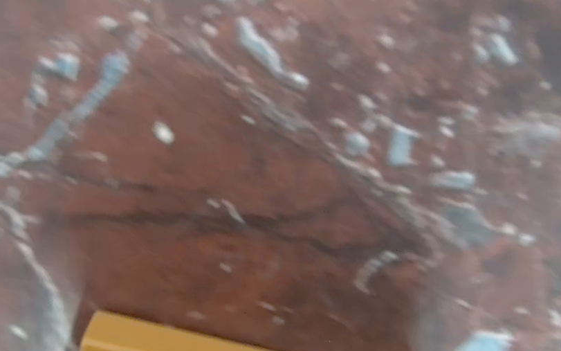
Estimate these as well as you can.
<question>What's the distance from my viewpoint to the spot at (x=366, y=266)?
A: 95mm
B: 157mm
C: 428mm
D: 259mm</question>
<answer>A</answer>
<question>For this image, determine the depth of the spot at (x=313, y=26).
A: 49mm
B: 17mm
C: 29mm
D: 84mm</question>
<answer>D</answer>
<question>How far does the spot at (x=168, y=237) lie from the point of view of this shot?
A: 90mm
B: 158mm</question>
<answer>A</answer>
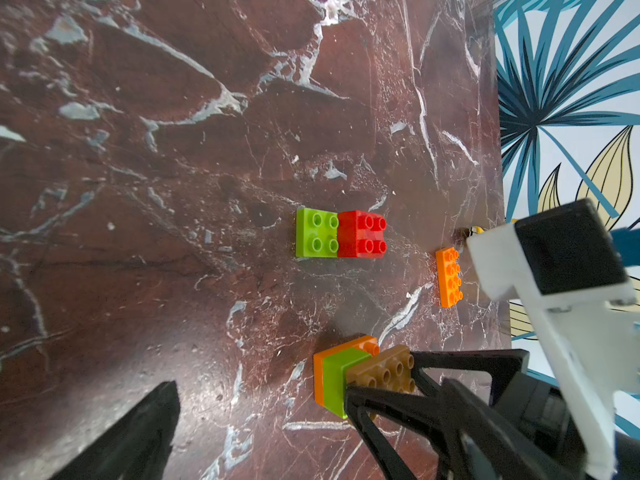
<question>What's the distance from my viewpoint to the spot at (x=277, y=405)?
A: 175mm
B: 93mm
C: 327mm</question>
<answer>A</answer>
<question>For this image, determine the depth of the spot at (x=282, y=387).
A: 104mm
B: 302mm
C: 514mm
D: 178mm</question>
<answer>D</answer>
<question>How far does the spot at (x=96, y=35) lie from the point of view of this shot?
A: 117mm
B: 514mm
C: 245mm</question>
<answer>A</answer>
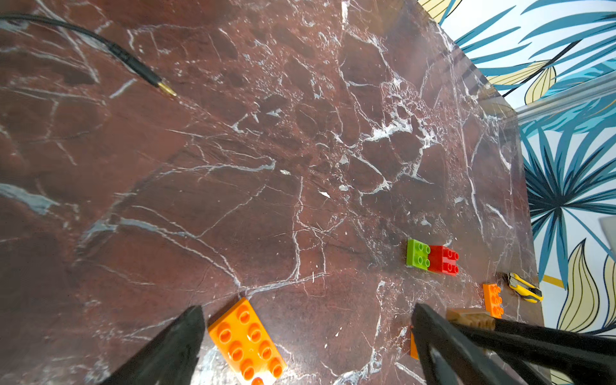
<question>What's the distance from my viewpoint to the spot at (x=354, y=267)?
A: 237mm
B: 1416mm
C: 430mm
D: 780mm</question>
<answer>A</answer>
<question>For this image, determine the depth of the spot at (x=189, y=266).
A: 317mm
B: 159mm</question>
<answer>B</answer>
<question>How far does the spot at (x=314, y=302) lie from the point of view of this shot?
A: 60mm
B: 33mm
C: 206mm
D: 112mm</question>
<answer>C</answer>
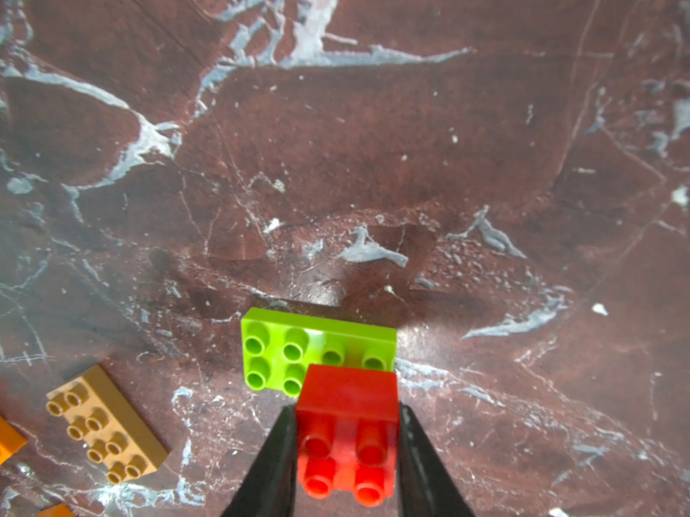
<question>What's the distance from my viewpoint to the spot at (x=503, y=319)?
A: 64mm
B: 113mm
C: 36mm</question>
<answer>B</answer>
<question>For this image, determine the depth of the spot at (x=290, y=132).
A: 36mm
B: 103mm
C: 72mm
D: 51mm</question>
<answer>B</answer>
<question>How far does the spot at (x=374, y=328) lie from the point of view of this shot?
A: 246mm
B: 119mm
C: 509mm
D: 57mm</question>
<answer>B</answer>
